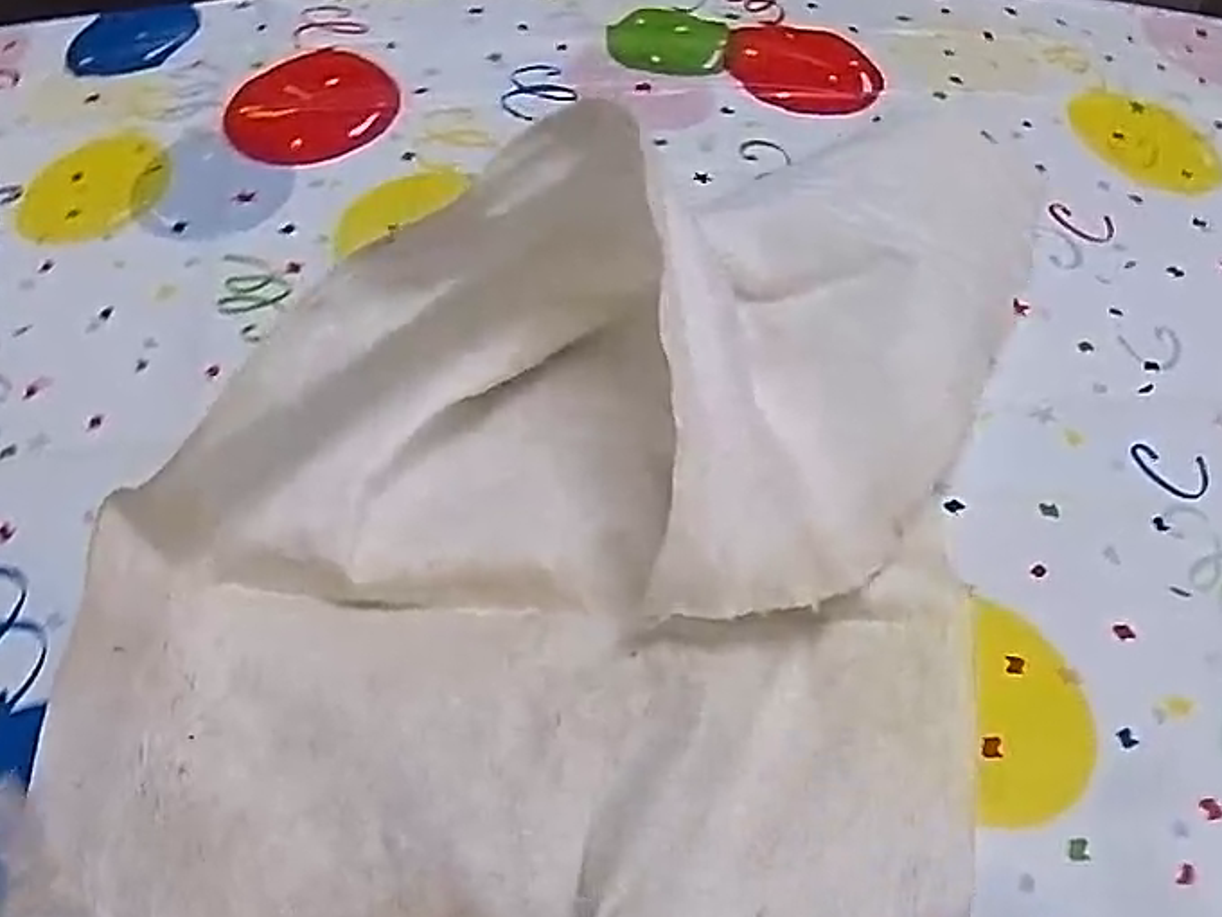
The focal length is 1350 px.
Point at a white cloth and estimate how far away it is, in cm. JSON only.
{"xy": [545, 601], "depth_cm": 19.4}
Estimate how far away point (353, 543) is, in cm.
19.7
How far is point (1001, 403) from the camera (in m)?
0.249
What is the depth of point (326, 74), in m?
0.315
